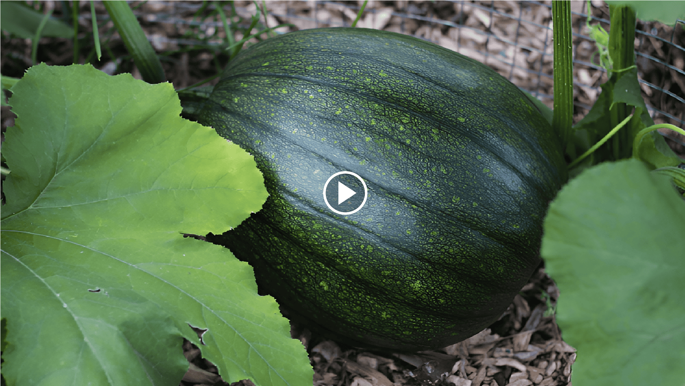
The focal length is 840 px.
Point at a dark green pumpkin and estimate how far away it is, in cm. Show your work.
Position in the image: (410, 171)
Endpoints: (238, 58), (517, 291)
Size in pixels = √((517 - 238)² + (291 - 58)²) = 363 px
Real size ≈ 31.0 cm
Distance from the camera = focal length × real size / size in pixels = 840 × 31.0 / 363 = 71.7 cm
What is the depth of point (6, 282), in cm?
63.6
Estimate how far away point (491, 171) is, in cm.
70.5
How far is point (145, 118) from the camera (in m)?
0.69
